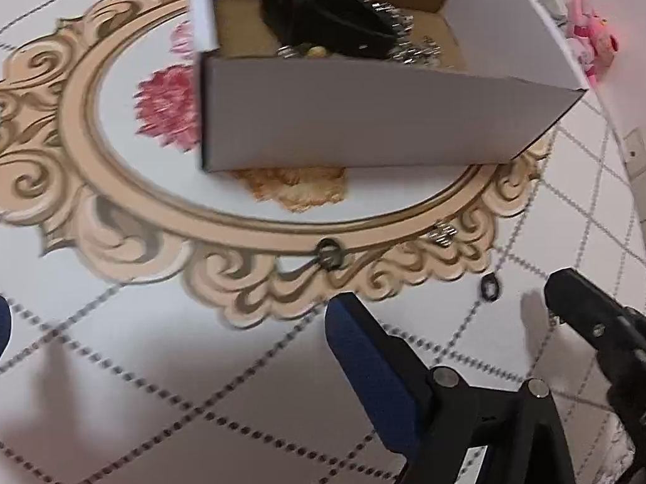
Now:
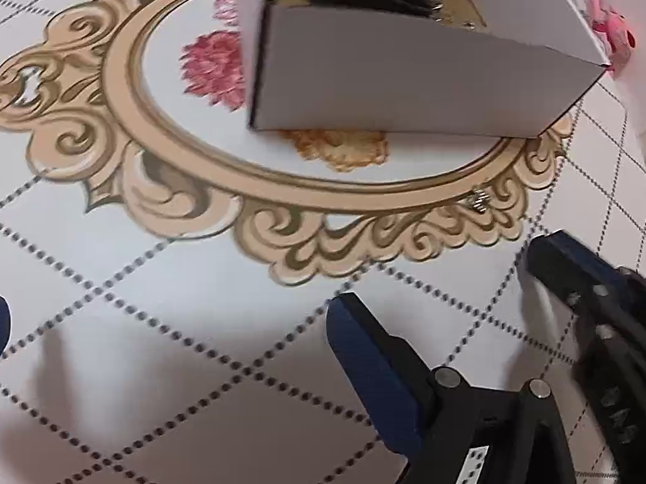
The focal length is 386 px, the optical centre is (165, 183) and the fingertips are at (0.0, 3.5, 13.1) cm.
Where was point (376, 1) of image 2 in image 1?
[334, 33]
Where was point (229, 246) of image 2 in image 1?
[180, 290]
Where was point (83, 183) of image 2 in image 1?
[39, 226]
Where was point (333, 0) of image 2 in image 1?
[291, 29]
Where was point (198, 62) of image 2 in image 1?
[152, 100]
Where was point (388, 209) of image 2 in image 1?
[345, 249]
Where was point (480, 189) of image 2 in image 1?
[445, 222]
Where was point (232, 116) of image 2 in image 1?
[185, 157]
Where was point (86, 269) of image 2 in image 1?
[42, 312]
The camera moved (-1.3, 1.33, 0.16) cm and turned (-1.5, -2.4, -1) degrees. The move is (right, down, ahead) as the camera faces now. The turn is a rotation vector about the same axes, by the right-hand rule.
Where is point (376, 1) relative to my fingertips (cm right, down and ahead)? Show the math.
Same point in image 1: (334, 33)
Lens distortion: too large to triangulate
Estimated depth ≈ 15.0 cm
Right of the camera ≈ 10.1 cm
Down from the camera ≈ -8.7 cm
From the fingertips = (right, down, depth) - fingertips = (10.1, -8.7, 15.0) - (0.0, 3.5, 13.1) = (10.1, -12.2, 1.9) cm
Would the fingertips close on that exact spot? no
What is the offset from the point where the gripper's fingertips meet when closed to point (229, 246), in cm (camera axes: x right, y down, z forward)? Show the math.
Same point in image 1: (180, 290)
Lens distortion: small
Corrected for the turn = (180, 290) rotated by (1.5, 2.4, 1) degrees = (194, 280)
Disparity in x = 194 - 229 = -35 px
Pixels from centre = 194 - 165 = 29 px
Depth = (focal length * move right - pixels from centre * move ahead) / disparity = (386 * (-1.3) - 29 * 0.16) / (-35) = (-501.8 - 4.64) / (-35) = -506.44 / (-35) = 14.5 cm
Right of the camera = (x - centre x) * depth / focal length = (229 - 165) * 14.5 / 386 = 2.4 cm
Down from the camera = (y - centre y) * depth / focal length = (246 - 183) * 14.5 / 386 = 2.4 cm
From the fingertips = (right, down, depth) - fingertips = (2.4, 2.4, 14.5) - (0.0, 3.5, 13.1) = (2.4, -1.1, 1.4) cm
Would the fingertips close on that exact spot? no
